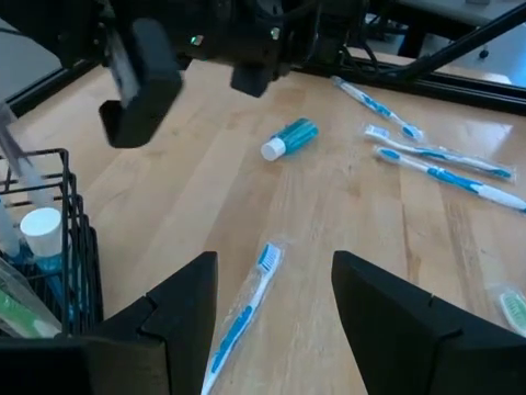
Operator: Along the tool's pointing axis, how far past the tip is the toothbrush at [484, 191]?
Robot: 29.3 centimetres from the fingertips.
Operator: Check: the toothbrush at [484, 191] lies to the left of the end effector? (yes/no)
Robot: No
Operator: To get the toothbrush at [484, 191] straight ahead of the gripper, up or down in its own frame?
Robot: Shift down.
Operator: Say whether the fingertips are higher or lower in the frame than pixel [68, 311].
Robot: In the frame, the fingertips appear higher than pixel [68, 311].
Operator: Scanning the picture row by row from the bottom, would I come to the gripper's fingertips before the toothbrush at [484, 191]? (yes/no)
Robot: Yes.
